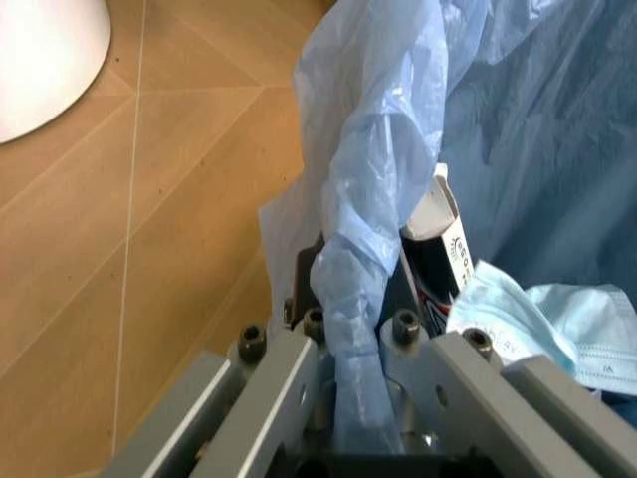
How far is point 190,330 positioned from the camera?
38.4 cm

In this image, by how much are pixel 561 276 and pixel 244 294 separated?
12.69 inches

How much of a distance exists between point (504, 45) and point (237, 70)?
468mm

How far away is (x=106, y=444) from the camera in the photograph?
0.33 m

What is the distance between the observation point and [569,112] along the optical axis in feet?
0.57

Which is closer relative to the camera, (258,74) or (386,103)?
(386,103)

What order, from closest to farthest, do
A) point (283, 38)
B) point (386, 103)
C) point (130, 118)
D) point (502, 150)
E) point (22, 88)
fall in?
point (386, 103), point (502, 150), point (22, 88), point (130, 118), point (283, 38)

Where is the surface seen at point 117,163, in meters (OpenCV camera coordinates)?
(-0.278, -0.082, 0.450)

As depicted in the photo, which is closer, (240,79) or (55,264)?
(55,264)

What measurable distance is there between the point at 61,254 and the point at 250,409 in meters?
0.44

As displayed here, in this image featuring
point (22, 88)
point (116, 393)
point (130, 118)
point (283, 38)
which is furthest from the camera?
point (283, 38)

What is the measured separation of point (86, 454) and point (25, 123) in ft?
1.11

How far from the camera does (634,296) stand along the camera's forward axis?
0.18 meters

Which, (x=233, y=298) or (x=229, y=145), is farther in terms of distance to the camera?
(x=229, y=145)

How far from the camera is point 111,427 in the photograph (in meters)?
0.34

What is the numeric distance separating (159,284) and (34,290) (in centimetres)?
13.9

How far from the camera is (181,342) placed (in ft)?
1.24

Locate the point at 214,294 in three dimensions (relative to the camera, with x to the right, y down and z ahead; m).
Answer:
(-0.127, 0.049, 0.402)

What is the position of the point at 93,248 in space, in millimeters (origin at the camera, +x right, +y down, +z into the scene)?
(-280, 6, 402)

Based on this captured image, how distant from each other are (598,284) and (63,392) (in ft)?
1.57

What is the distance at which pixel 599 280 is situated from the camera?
19.4cm

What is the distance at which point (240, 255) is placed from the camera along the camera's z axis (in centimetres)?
42.5

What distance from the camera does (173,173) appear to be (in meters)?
0.46
